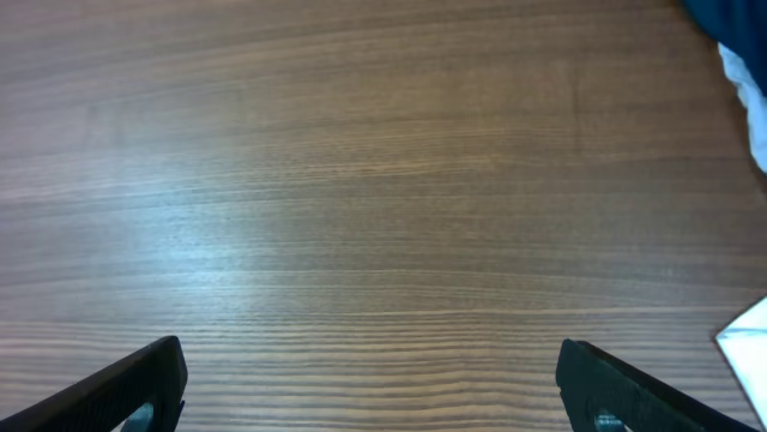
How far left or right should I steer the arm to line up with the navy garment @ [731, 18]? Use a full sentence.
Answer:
Lining my fingers up with the navy garment takes a sideways move of 11.3 inches to the right.
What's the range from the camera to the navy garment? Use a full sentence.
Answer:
From where the picture was taken, the navy garment is about 12.5 inches away.
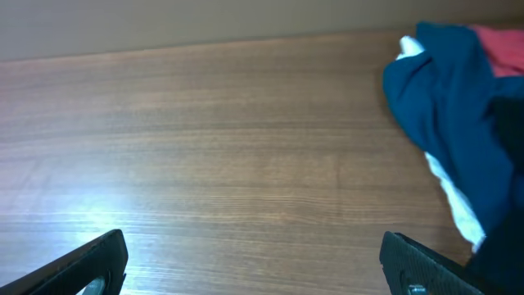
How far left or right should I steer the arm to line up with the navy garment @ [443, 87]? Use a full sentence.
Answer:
Lining my fingers up with the navy garment @ [443, 87] takes a sideways move of 9.8 inches to the right.
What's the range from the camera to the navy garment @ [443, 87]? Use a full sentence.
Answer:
From where the picture was taken, the navy garment @ [443, 87] is about 14.1 inches away.
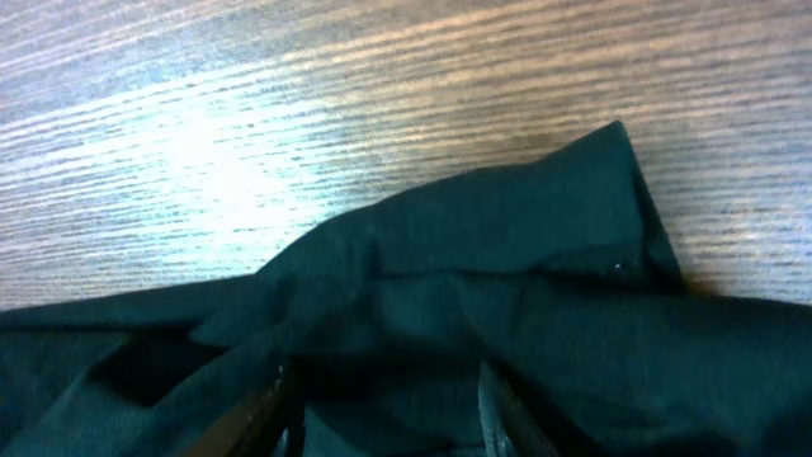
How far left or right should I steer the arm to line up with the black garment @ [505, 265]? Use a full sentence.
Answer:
Lining my fingers up with the black garment takes a sideways move of 1.0 inches to the right.
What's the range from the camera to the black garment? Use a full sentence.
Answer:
From where the picture was taken, the black garment is about 3.8 inches away.
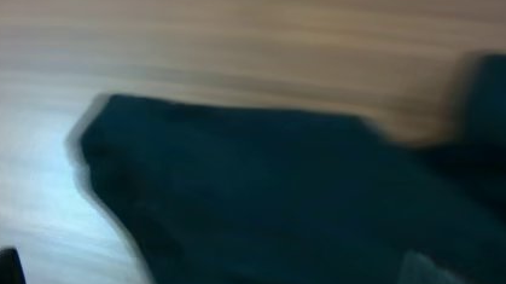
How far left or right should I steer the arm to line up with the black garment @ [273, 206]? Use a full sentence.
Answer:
Lining my fingers up with the black garment takes a sideways move of 1.4 inches to the right.
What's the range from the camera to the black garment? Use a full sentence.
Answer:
From where the picture was taken, the black garment is about 10.7 inches away.
